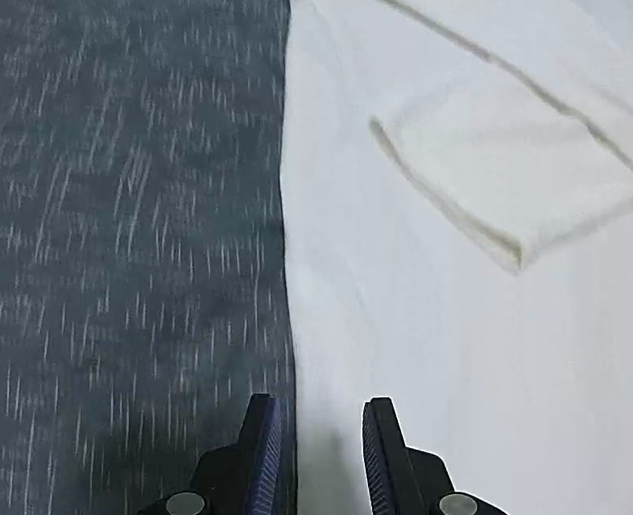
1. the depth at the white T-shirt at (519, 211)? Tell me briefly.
Close to 236 millimeters.
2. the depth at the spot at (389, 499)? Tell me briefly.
Close to 83 millimeters.
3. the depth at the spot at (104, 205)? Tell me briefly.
Close to 181 millimeters.
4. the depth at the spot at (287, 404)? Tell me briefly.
Close to 174 millimeters.
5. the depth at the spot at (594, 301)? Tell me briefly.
Close to 232 millimeters.
